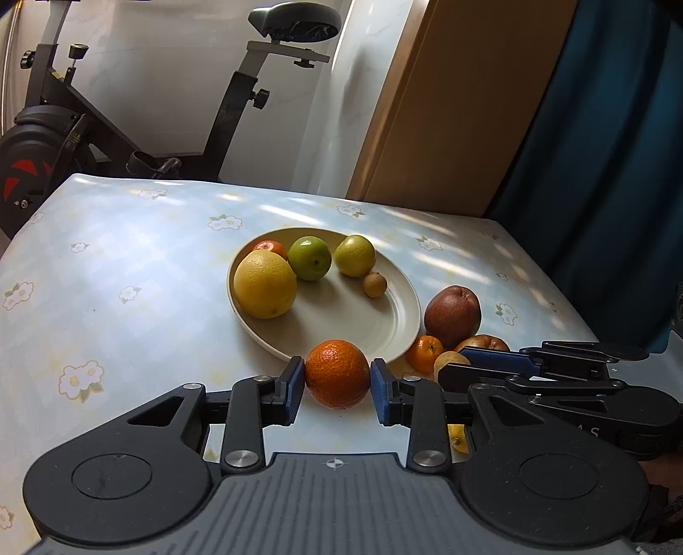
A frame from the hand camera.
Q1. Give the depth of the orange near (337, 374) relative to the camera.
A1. approximately 0.147 m

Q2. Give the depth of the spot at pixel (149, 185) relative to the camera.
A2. approximately 0.415 m

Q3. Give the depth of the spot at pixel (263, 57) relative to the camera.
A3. approximately 0.592 m

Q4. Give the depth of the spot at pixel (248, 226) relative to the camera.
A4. approximately 0.397 m

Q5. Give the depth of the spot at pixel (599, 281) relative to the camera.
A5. approximately 0.487 m

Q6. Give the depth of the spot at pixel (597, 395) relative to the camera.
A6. approximately 0.112 m

